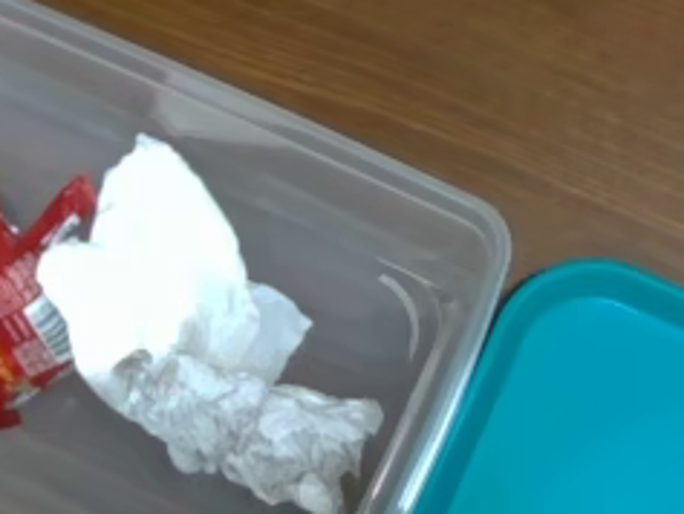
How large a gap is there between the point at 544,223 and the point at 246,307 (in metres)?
0.148

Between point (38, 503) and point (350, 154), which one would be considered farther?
point (38, 503)

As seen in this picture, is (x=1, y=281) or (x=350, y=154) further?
(x=1, y=281)

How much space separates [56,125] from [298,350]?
16.2 cm

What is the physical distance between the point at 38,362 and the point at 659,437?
0.926 feet

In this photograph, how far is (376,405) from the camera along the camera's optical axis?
412 millimetres

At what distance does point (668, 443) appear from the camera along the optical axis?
0.419 meters

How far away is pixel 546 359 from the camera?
43.1 centimetres

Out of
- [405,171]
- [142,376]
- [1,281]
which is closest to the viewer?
[405,171]

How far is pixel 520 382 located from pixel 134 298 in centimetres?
17.7

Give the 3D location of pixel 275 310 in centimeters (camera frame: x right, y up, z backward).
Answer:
(-3.0, -2.5, -42.6)

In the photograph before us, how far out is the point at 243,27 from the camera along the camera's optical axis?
48.4 centimetres

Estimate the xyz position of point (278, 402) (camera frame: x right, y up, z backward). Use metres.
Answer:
(-0.027, -0.064, -0.404)

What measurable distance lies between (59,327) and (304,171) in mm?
128

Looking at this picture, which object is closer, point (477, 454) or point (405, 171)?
point (405, 171)

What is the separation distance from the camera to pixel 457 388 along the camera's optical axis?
33.4 cm

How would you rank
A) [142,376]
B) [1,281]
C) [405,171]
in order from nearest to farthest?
[405,171] → [142,376] → [1,281]

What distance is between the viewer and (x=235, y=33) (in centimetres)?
48.4

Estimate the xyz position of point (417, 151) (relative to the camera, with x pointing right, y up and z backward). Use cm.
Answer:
(3.7, 5.0, -46.4)

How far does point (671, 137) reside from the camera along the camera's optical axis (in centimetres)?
46.0

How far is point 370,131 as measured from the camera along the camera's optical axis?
468 millimetres

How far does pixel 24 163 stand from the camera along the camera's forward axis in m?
0.464

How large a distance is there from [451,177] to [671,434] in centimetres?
15.9
